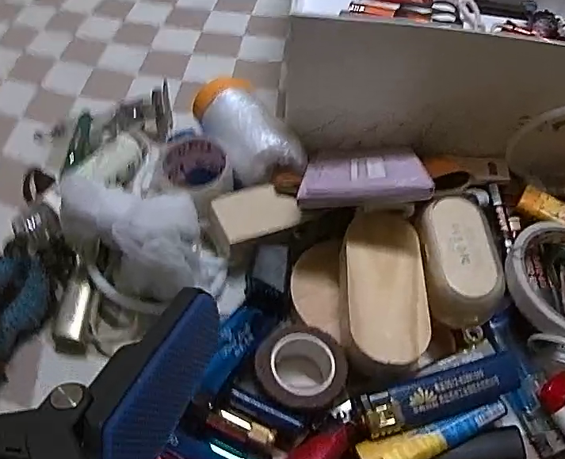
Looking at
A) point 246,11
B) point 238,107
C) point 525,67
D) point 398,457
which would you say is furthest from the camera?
point 246,11

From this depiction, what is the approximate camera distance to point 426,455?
0.20m

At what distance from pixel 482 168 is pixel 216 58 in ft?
0.78

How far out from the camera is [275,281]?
0.810ft

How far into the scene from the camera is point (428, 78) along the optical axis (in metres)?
0.26

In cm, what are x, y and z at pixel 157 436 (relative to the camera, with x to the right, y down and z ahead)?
(-2.7, 4.2, 9.1)

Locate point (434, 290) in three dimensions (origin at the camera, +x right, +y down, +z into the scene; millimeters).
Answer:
(74, 31, 231)

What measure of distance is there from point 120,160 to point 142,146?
0.02 metres

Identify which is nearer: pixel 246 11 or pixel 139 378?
pixel 139 378

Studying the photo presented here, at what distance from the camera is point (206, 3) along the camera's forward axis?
44.4 centimetres

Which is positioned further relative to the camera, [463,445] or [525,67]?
[525,67]

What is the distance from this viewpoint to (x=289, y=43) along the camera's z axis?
249 mm

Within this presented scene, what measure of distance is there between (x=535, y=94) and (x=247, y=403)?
0.783 ft

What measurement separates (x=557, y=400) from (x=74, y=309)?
24.6 centimetres

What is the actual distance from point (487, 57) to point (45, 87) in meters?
0.33

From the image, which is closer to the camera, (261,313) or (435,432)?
(435,432)

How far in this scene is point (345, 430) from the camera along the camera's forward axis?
21.3cm

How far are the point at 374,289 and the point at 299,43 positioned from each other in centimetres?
13.4

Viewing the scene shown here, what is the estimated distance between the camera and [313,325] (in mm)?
241

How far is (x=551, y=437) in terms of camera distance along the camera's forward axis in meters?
0.20

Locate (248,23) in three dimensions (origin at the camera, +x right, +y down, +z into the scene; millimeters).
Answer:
(-39, -189, 428)

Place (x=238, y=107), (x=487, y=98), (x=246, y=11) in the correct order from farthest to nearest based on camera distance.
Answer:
(x=246, y=11) > (x=238, y=107) > (x=487, y=98)

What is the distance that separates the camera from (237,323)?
23.7 centimetres
